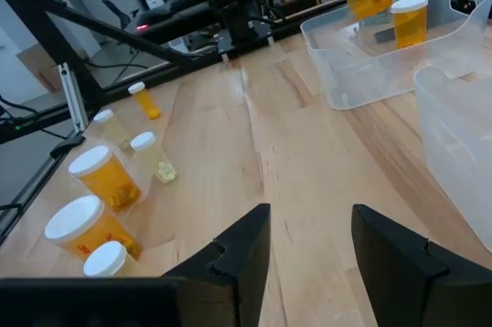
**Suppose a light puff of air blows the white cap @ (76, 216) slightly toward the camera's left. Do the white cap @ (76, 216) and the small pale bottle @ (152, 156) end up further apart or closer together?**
further apart

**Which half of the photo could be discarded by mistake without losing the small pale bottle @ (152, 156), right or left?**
right

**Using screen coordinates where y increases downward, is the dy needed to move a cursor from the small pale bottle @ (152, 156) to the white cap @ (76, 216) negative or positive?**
positive

